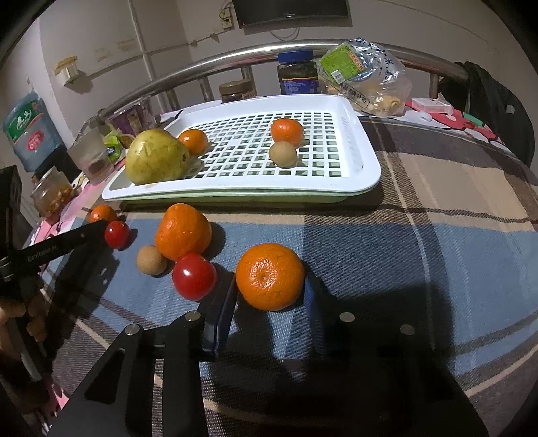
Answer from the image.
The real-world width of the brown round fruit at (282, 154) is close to 1.1 inches.
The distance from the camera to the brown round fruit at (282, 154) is 7.3 inches.
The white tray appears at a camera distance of 7.6 inches.
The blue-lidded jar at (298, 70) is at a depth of 10.6 inches.
